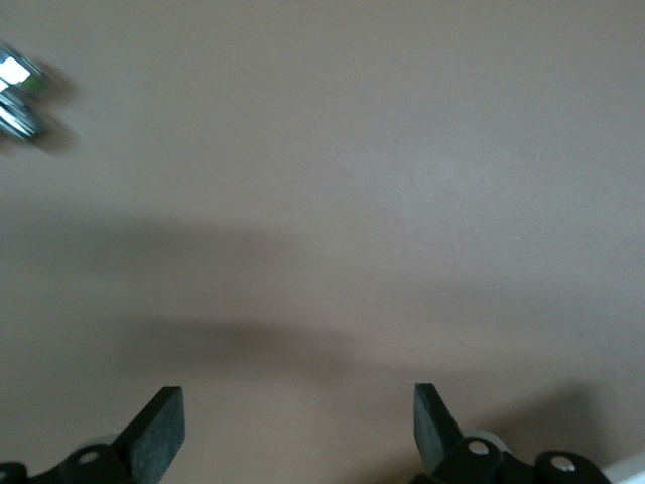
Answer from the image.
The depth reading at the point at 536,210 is 27.4cm.
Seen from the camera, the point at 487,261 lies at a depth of 27.5cm.
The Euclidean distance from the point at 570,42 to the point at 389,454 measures 31.4cm.
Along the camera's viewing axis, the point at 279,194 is 25.2cm out.
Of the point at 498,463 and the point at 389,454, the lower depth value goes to the point at 498,463.
